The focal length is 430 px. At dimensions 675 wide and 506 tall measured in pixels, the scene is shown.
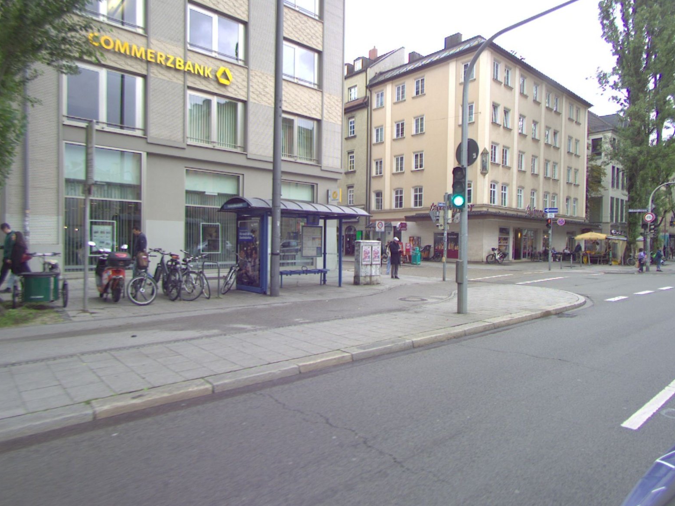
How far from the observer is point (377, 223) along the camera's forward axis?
3481 cm

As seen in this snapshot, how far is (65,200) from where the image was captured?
666 inches

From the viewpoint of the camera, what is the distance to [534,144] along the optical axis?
37.6 meters

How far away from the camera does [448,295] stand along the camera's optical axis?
497 inches

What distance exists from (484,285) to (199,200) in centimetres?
1209

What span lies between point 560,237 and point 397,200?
16.2 meters

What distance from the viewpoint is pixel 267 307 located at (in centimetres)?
939

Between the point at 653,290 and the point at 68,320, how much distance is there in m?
17.8

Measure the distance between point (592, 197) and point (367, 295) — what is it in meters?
46.9

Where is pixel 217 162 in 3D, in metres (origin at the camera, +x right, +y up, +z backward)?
(-5.11, 3.67, -18.02)

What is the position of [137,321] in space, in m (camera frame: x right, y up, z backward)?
(-3.58, -1.18, -7.60)

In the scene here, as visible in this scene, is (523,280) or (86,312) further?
(523,280)

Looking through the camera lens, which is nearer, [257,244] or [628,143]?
[257,244]

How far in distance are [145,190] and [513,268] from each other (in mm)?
21703

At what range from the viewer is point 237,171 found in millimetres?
18736

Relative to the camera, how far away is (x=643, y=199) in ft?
111

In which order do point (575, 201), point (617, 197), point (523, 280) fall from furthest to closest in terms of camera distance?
point (617, 197), point (575, 201), point (523, 280)

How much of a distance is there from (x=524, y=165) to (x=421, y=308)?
31.2m

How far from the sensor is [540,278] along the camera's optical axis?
20.2 m

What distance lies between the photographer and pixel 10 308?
785 cm

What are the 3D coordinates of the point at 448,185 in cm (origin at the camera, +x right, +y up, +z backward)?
(883, 520, -3472)

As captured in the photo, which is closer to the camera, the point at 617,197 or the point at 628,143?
the point at 628,143

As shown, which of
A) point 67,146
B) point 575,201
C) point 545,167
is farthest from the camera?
point 575,201
